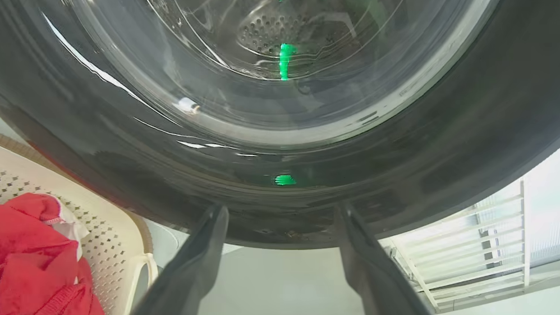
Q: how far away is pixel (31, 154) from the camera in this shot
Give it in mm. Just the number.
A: 286
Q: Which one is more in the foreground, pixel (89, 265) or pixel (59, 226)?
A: pixel (59, 226)
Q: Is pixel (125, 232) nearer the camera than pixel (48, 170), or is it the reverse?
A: pixel (48, 170)
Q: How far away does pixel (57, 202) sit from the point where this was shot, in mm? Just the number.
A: 311
